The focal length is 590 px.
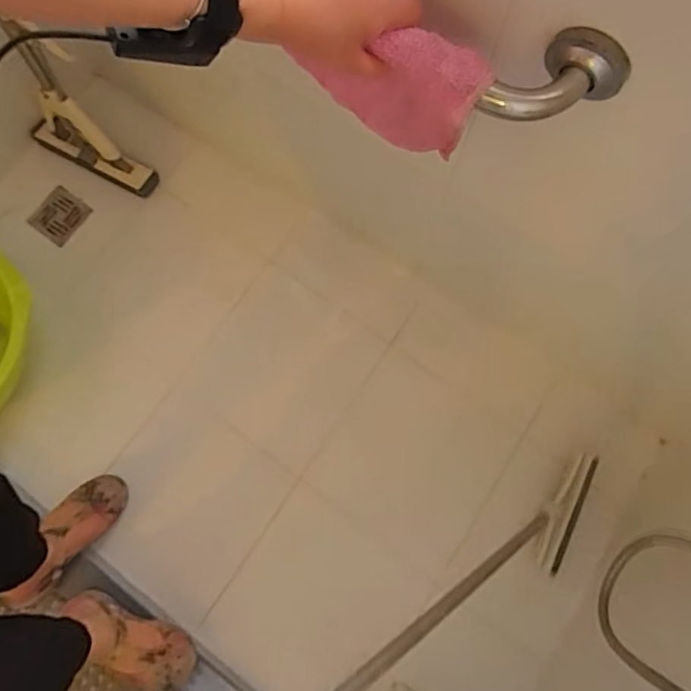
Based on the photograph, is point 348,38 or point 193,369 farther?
point 193,369

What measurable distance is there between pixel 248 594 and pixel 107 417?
45.6 centimetres

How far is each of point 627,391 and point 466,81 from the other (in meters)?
0.850

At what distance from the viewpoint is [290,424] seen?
130.3 centimetres

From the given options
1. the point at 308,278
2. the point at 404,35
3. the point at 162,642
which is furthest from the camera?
the point at 308,278

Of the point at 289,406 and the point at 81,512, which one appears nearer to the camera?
the point at 81,512

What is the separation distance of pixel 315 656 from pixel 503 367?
1.999 ft

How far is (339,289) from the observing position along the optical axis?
1313mm

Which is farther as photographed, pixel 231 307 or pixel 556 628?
pixel 231 307

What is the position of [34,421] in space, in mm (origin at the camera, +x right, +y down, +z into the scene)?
(-627, 141, 1262)

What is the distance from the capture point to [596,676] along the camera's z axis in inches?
41.62

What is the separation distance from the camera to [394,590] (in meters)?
1.174

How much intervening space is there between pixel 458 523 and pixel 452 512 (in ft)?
0.074

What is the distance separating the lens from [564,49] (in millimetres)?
366

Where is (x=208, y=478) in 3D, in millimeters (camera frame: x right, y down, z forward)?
(-277, 258, 1279)

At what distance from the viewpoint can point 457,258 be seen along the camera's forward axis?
1.190 m

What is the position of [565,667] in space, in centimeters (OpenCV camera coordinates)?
(37.4, 52.7, 109.3)

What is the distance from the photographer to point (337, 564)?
3.963ft

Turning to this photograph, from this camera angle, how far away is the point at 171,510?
4.111 ft

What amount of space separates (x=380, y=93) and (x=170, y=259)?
1.000 m

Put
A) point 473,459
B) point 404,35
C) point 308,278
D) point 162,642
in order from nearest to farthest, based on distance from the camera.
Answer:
point 404,35, point 162,642, point 473,459, point 308,278

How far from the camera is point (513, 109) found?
38.1 centimetres

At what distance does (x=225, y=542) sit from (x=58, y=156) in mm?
925
